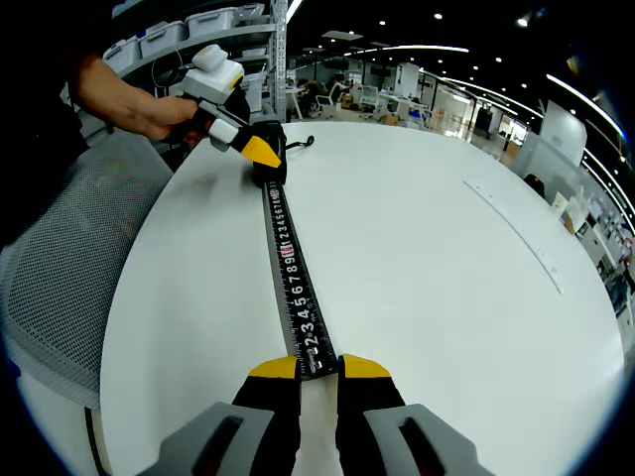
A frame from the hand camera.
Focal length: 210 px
Q: Where along the depth axis is the case at (275, 135), counting from the camera, in cm? Answer in JSON.
A: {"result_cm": 23.7}
Q: nearer the camera? the point at (483, 222) or the blade at (290, 273)
Answer in JSON.
A: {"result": "blade at (290, 273)"}
Q: what depth is the point at (478, 142) at
In cm, please. Answer in JSON.
A: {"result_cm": 356.0}
Q: Estimate the camera's range to the point at (199, 104). In cm, please. Answer in JSON.
A: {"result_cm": 16.9}
Q: depth of the point at (223, 146) relative to the point at (172, 280), how much more
In cm, please. Answer in JSON.
A: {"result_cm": 8.5}
